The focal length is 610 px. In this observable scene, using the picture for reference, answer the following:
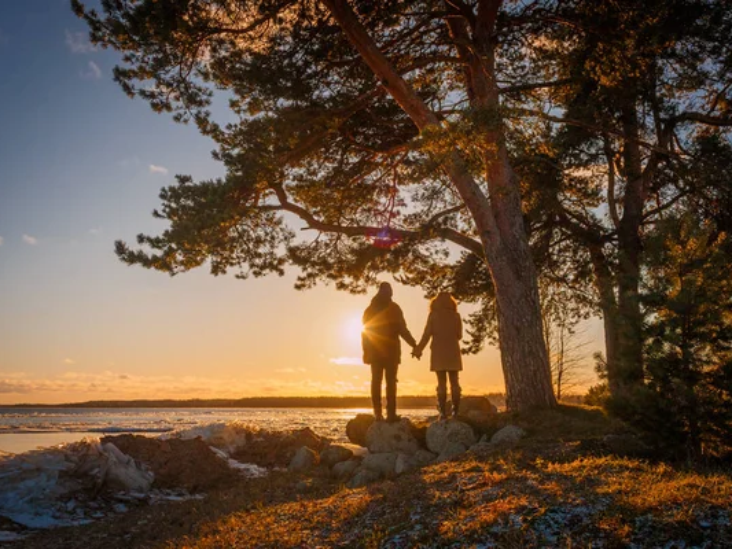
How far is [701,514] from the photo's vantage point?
4.34 m

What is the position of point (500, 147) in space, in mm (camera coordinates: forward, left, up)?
(12496, -2742, 2589)

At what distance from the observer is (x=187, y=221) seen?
38.7 ft

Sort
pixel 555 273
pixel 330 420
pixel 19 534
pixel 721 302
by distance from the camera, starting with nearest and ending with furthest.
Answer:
pixel 721 302, pixel 19 534, pixel 555 273, pixel 330 420

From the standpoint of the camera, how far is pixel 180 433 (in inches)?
514

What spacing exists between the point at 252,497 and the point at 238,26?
31.3 ft

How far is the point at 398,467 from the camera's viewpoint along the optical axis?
878 centimetres

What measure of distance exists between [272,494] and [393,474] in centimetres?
168

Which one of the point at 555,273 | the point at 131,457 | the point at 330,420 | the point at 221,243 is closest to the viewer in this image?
the point at 131,457

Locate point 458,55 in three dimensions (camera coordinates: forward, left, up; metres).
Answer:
(14.55, -2.18, 5.19)

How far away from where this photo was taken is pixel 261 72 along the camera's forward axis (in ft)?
43.0

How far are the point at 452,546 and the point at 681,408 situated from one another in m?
3.37

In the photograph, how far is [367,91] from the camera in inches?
550

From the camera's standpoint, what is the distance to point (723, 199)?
15565 mm

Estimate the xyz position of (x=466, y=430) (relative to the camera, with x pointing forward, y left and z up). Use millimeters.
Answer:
(10234, -1672, -2599)

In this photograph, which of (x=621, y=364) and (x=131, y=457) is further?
(x=131, y=457)

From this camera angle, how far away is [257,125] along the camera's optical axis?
42.0 ft

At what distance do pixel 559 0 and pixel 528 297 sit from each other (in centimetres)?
701

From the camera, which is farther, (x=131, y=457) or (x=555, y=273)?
(x=555, y=273)

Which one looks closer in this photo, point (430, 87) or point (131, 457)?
point (131, 457)

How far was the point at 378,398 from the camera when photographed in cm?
1143

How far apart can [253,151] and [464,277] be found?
25.6 feet

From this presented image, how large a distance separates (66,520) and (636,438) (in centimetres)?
736
